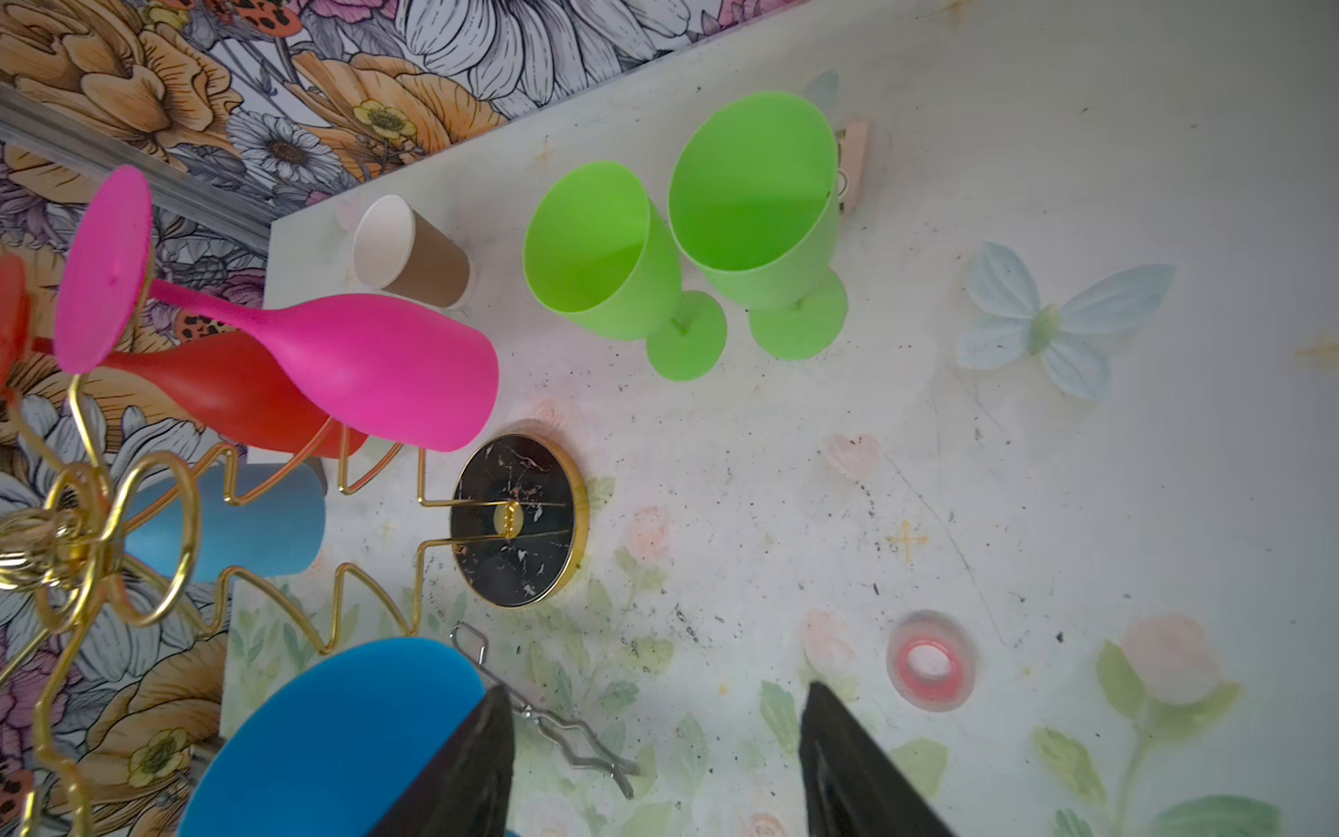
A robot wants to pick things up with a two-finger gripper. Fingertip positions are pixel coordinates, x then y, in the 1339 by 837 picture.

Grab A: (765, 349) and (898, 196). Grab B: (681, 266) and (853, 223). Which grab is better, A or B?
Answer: B

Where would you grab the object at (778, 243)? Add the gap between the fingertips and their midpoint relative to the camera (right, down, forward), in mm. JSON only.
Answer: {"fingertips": [[693, 273], [845, 186]], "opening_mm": 90, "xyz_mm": [61, -111, 263]}

